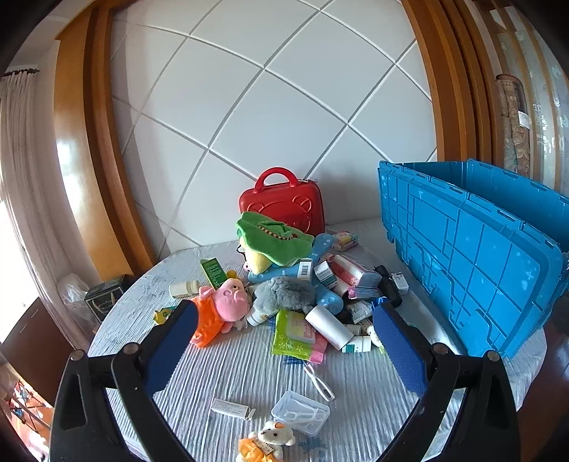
[request] To bring the pink pig plush at [228, 302] horizontally closer to the white roll, is moving it rightward in the image the wrong way? Answer in JSON.
[reply] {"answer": "no"}
[request] If the pink pig plush at [228, 302] and the white roll exchange spots in this image, where does the white roll sit relative to the pink pig plush at [228, 302], left or right? Answer in JSON.
[reply] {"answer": "left"}
[request] Zoomed in at the top of this image and scrolling down, which of the white roll or the green cloth toy comes into view first? Answer in JSON.
[reply] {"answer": "the green cloth toy"}
